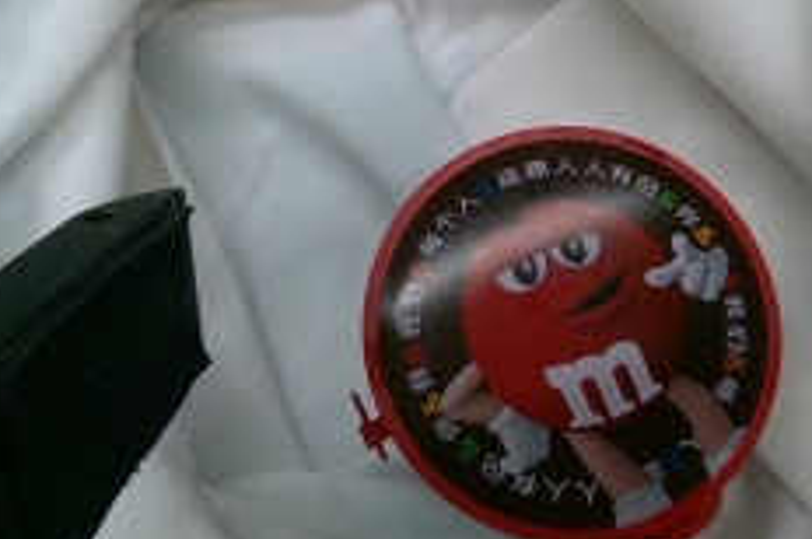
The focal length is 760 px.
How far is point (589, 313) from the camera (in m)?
0.113
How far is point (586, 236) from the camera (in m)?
0.117
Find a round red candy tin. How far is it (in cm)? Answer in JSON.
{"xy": [575, 309], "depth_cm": 11.4}
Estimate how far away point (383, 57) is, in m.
0.206
